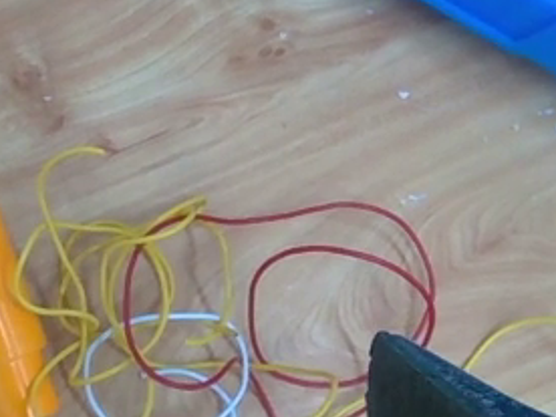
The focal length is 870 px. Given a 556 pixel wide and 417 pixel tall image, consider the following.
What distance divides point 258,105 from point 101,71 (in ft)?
0.194

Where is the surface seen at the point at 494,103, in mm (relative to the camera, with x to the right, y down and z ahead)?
(81, -40, 359)

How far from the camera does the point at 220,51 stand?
326 millimetres

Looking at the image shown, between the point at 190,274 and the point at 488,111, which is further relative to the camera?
the point at 488,111

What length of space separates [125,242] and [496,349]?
14.3 centimetres

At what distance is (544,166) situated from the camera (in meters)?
0.360

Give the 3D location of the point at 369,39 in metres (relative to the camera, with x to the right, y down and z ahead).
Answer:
(0.033, -0.064, 0.346)

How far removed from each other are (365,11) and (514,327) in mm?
132

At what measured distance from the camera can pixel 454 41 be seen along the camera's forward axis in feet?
1.177

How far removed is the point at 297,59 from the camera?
335mm

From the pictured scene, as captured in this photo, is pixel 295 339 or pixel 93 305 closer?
pixel 93 305

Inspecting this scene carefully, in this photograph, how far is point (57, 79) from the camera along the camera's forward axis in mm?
303

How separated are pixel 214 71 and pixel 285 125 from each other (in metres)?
0.033

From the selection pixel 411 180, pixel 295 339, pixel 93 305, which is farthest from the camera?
pixel 411 180

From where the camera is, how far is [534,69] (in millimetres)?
368

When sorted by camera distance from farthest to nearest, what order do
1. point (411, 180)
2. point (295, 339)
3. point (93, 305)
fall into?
point (411, 180) > point (295, 339) > point (93, 305)

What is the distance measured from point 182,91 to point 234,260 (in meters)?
0.064

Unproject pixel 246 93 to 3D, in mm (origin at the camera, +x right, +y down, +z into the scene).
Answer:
(-13, -42, 326)

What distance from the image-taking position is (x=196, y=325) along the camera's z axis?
0.991 ft

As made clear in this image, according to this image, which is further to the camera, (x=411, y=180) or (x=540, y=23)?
(x=411, y=180)

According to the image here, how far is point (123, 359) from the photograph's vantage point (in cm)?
29.1

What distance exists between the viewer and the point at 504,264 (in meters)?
0.346

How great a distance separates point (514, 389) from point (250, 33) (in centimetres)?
16.4
